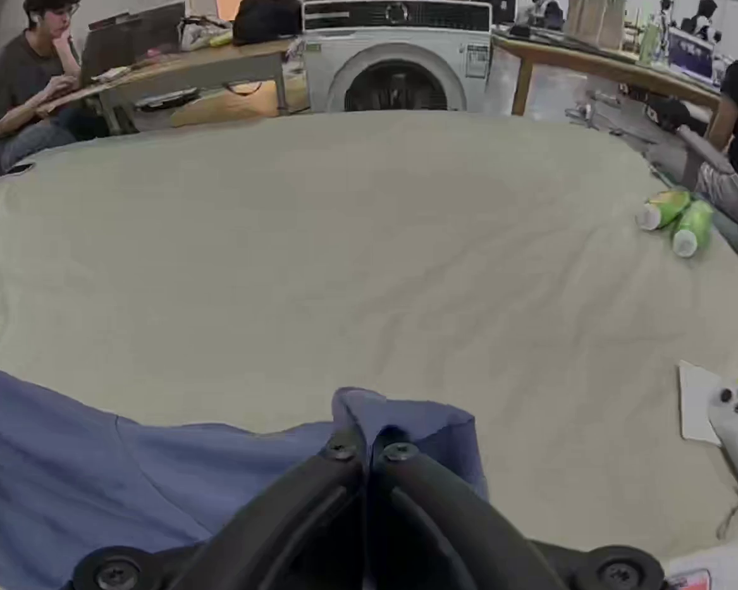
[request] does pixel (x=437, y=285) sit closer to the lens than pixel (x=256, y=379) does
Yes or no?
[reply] No.
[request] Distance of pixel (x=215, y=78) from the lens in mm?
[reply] 942
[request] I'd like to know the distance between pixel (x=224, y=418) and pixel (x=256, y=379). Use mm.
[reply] 44
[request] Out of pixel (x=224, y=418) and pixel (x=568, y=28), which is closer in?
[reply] pixel (x=224, y=418)
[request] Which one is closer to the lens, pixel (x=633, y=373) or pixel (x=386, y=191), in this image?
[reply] pixel (x=633, y=373)
